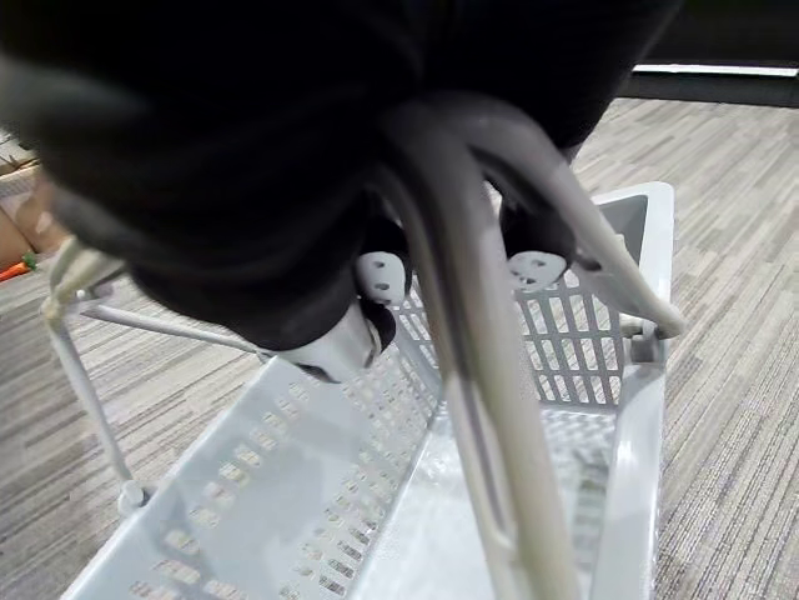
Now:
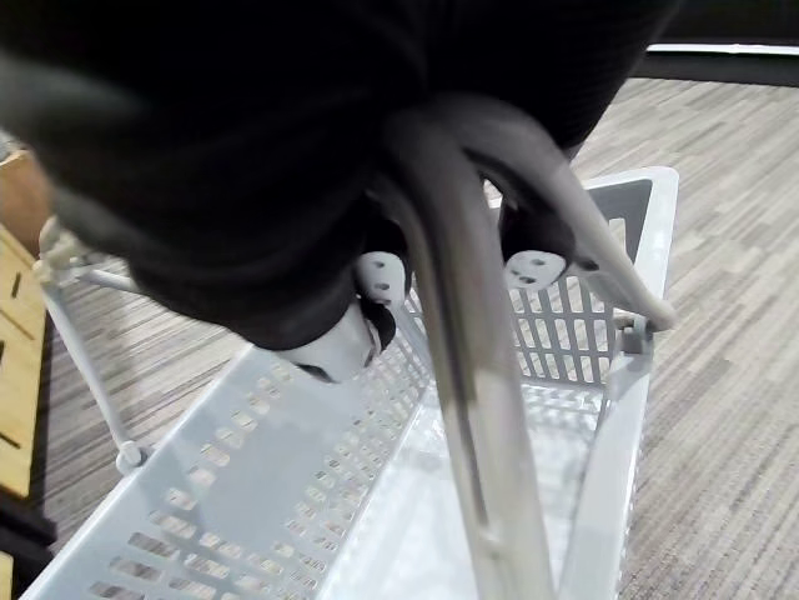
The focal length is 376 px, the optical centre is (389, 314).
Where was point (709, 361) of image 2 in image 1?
[680, 360]
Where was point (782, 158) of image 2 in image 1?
[725, 168]
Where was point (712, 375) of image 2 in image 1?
[684, 374]
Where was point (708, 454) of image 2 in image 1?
[690, 451]
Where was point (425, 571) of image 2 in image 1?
out of view
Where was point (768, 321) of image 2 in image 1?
[730, 320]
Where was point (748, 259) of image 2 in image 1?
[705, 262]
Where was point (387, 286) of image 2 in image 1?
on the gripper
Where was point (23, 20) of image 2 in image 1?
on the gripper
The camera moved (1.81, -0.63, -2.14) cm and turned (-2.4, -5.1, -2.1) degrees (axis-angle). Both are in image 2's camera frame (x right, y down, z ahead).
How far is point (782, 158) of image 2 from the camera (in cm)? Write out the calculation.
Match in image 1: (725, 168)
Lens distortion: too large to triangulate
Depth: about 95.8 cm
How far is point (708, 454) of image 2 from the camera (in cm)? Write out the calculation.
Match in image 1: (690, 451)
Lens distortion: small
Without the rotation = (690, 451) rotated by (2.4, 5.1, 2.1) degrees = (738, 456)
Disparity in x = 738 - 708 = 30 px
Pixels from centre = 738 - 389 = 349 px
Depth = (focal length * move right - pixels from centre * move ahead) / disparity = (376 * 1.81 - 349 * (-2.14)) / 30 = (680.56 - (-746.86)) / 30 = 1427.42 / 30 = 47.6 cm
